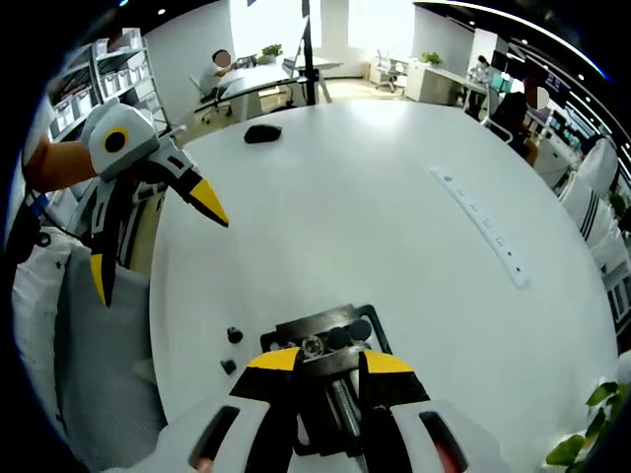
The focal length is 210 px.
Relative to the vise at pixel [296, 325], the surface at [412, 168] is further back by 19.5 cm.
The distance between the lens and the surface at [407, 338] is 22.0 cm.
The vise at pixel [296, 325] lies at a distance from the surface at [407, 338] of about 13.2 cm.
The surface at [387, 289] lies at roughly 25.3 cm from the camera.
